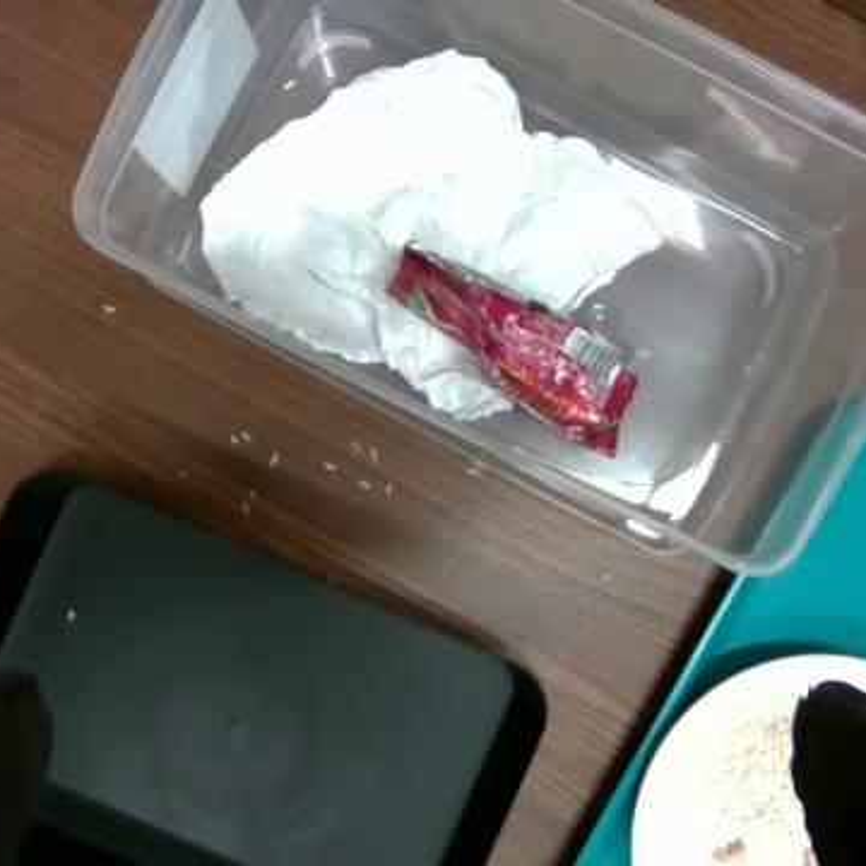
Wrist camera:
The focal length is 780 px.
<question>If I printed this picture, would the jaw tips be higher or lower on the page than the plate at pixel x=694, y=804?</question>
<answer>higher</answer>
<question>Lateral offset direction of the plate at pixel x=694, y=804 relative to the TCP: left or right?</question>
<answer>right</answer>
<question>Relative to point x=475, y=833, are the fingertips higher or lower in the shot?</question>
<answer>higher</answer>
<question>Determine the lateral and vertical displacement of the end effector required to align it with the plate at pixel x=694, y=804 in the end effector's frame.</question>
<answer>13.4 centimetres to the right, 26.7 centimetres down</answer>
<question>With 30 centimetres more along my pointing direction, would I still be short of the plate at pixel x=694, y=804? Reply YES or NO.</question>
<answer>NO</answer>
